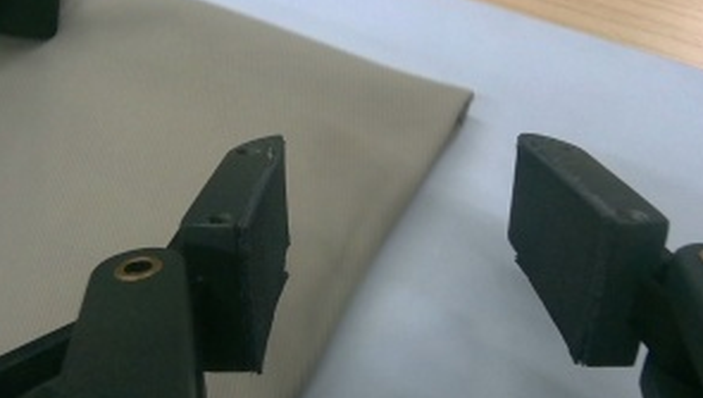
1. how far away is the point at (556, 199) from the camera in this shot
8.3 cm
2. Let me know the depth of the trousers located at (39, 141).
15.9 cm
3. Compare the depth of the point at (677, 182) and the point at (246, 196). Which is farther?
the point at (677, 182)
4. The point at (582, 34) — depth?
14.5 cm
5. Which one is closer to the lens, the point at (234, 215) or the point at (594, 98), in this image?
the point at (234, 215)
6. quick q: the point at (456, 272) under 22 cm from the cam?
yes
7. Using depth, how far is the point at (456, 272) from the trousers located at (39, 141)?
13.1 cm
